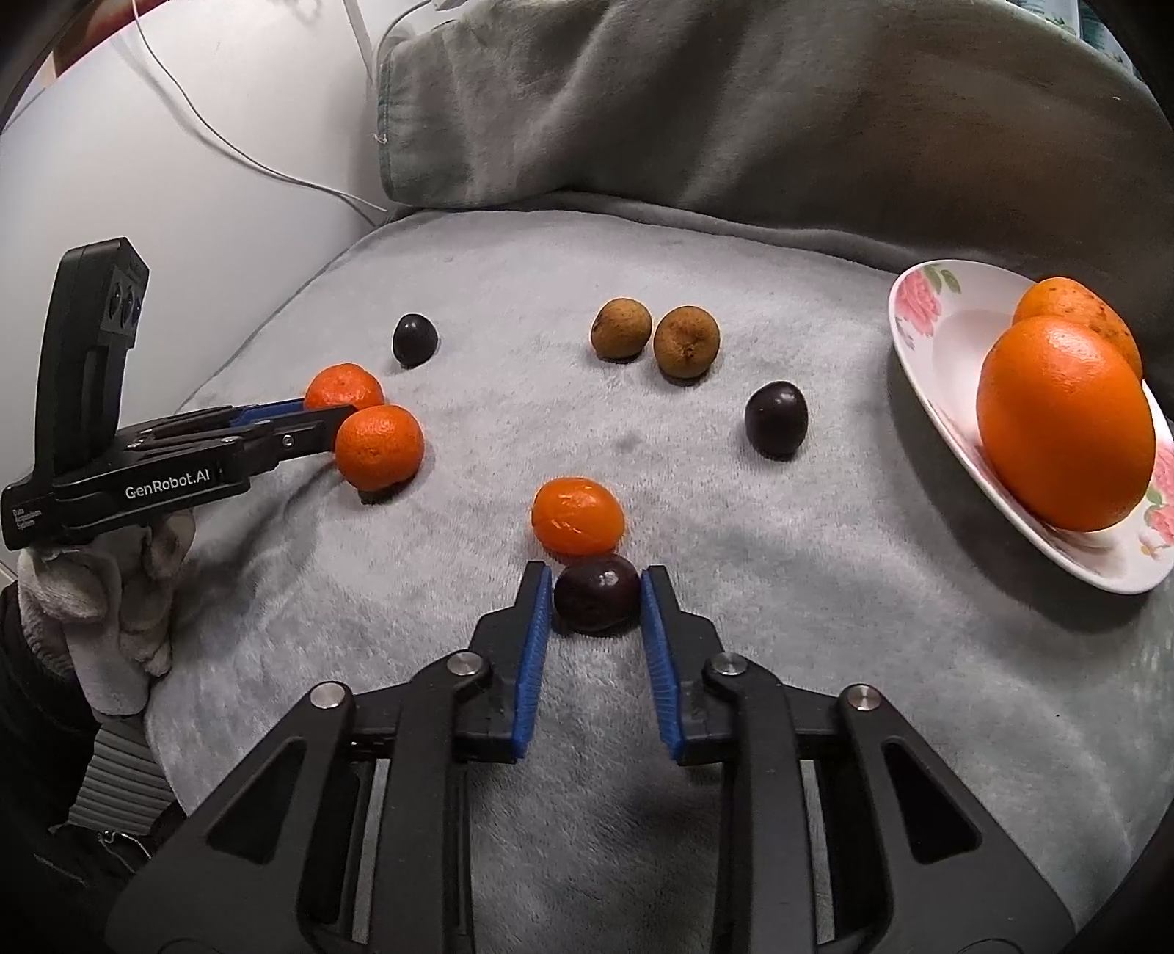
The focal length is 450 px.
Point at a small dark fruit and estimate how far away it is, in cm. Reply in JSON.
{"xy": [596, 594], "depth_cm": 11.4}
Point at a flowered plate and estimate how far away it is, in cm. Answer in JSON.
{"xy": [947, 310], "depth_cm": 15.1}
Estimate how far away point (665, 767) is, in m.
0.092
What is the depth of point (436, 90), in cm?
27.6
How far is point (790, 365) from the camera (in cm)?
17.1
